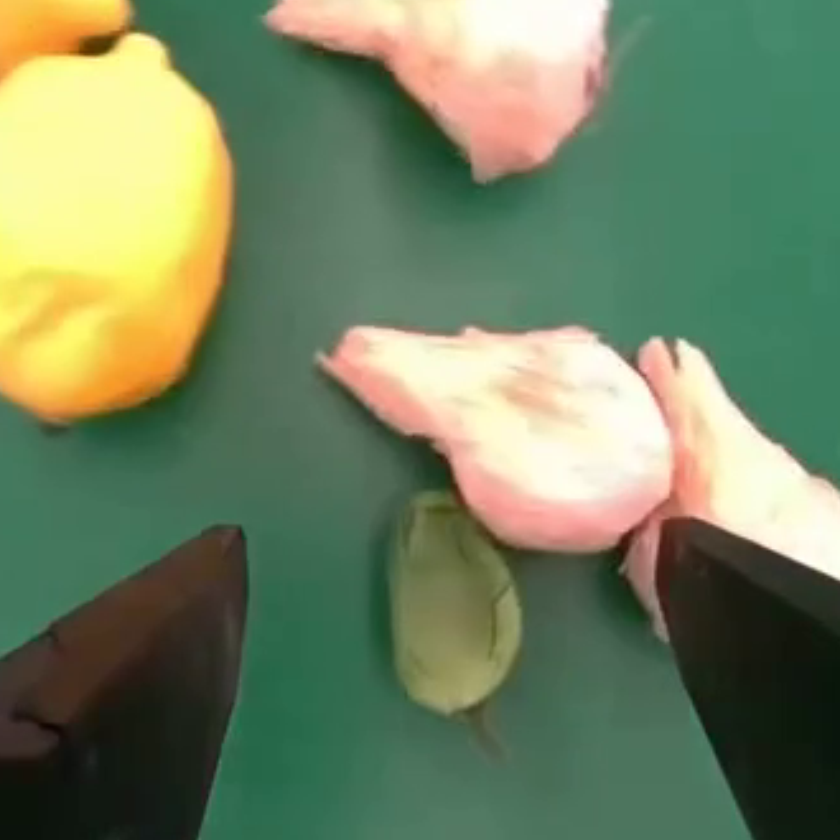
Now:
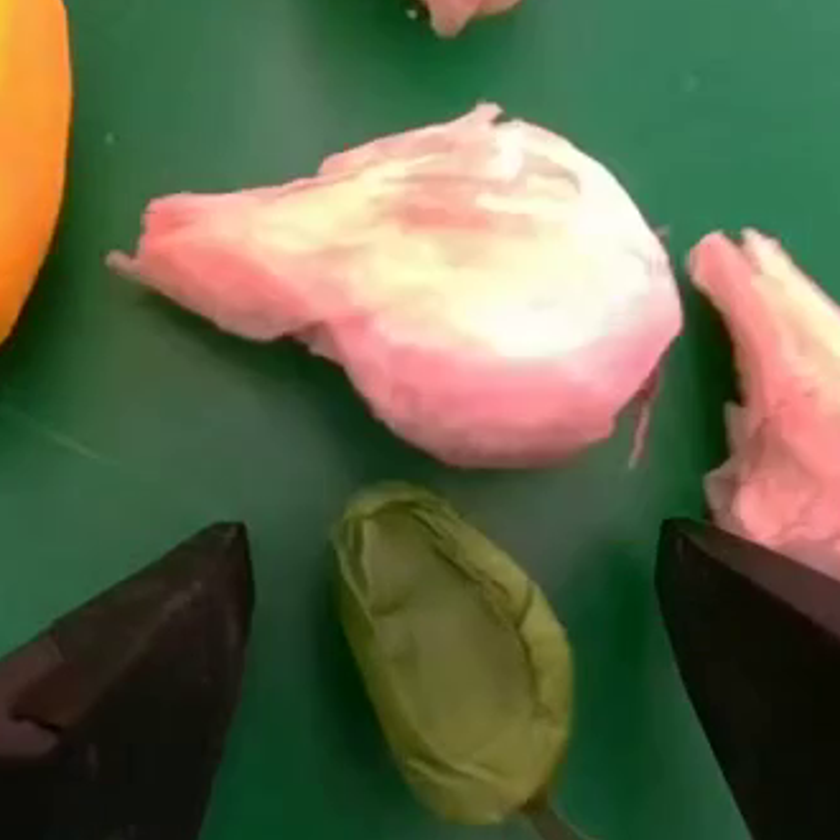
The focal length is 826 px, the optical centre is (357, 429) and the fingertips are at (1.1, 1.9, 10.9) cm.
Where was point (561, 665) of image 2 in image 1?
[513, 632]
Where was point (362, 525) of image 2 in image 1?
[417, 513]
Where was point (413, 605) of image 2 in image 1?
[433, 573]
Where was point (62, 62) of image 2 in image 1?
[227, 206]
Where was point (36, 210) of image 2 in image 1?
[206, 295]
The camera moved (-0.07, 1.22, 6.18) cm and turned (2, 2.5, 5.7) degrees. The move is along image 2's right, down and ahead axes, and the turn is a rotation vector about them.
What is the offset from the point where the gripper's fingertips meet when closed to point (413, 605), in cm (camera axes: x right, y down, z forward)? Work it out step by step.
Same point in image 1: (433, 573)
Lens distortion: small
Without the rotation = (433, 573) rotated by (-2, -2.5, -5.7) degrees = (413, 596)
Shift in y = 596 - 605 = -9 px, too small to triangulate
Estimated depth ~ 11.1 cm
Right of the camera = (x - centre x) * depth / focal length = (413 - 357) * 11.1 / 826 = 0.8 cm
Down from the camera = (y - centre y) * depth / focal length = (605 - 429) * 11.1 / 826 = 2.4 cm
Offset = (right, down, depth) - fingertips = (0.8, 2.4, 11.1) - (1.1, 1.9, 10.9) = (-0.3, 0.5, 0.2) cm
If I closed now, would that point be between the fingertips? yes
